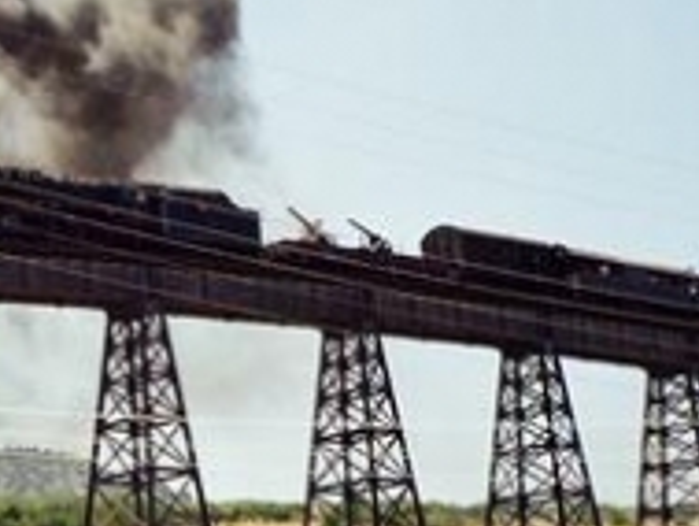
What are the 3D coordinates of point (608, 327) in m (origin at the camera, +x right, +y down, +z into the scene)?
(6.26, 1.61, 46.72)

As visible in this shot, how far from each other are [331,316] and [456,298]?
407 centimetres

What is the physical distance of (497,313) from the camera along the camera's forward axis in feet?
144

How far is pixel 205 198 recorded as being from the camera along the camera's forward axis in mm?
38316

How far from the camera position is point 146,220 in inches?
1440

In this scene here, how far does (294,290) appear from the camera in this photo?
3952 cm

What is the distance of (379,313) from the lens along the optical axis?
41.2 m

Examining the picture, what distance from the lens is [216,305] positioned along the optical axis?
124ft

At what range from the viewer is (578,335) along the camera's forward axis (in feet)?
150

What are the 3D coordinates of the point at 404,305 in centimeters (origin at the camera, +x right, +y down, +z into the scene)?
(120, 96, 4191)

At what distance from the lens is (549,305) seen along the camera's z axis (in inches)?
1769

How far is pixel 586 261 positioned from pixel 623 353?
253 cm

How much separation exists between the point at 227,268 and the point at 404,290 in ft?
17.3

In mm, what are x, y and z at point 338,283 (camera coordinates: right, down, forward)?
(-260, 440, 40180)

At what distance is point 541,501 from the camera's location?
45.4 metres

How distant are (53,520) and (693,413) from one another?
20268 mm
